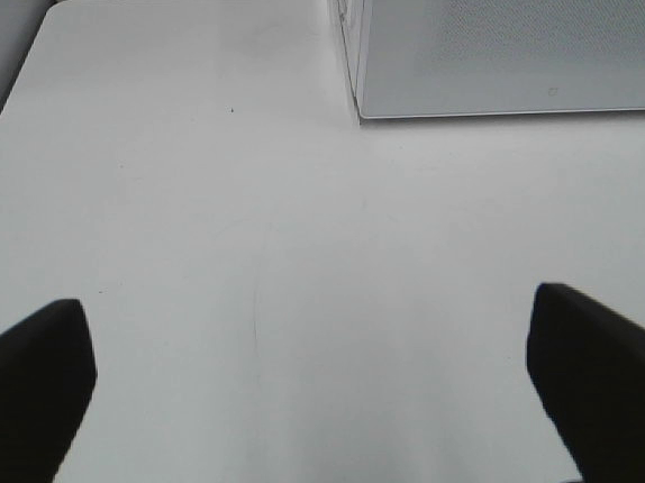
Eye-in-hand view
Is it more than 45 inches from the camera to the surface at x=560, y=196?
No.
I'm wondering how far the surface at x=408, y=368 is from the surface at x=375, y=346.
About 1.0 inches.
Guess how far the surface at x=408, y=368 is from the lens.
About 15.0 inches.
